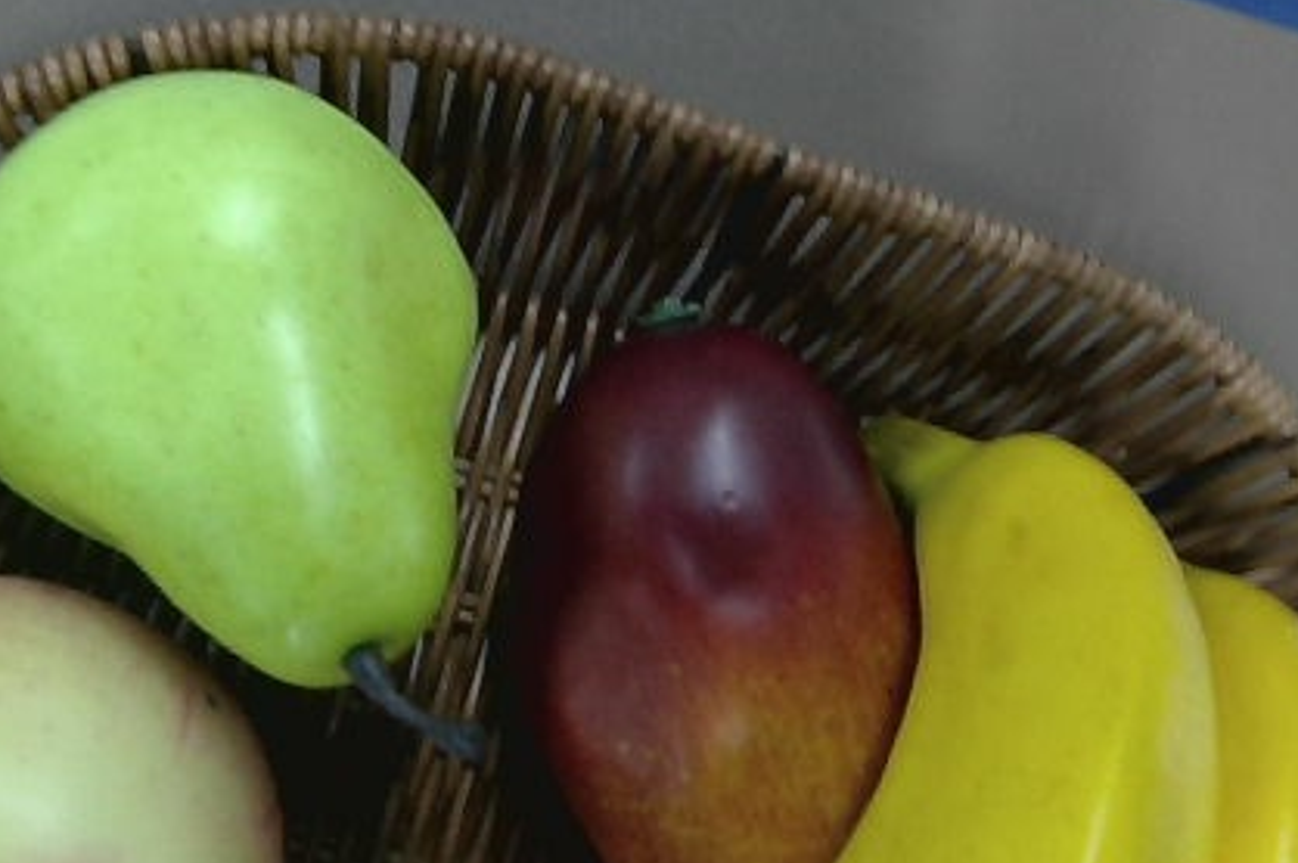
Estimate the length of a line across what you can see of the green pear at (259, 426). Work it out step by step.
Physical size ≈ 6.6 cm
Endpoints: (148, 576), (430, 198)
Size in pixels = √((430 − 148)² + (576 − 198)²) = 472 px
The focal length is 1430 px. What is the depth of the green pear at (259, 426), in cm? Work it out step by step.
Distance = focal length × physical size ÷ size in pixels = 1430 × 6.6 ÷ 472 = 20.0 cm
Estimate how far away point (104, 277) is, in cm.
18.6
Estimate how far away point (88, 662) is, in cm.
19.0
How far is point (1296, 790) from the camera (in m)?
0.19
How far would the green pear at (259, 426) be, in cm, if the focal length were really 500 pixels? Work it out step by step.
Distance = focal length × physical size ÷ size in pixels = 500 × 6.6 ÷ 472 = 7.0 cm
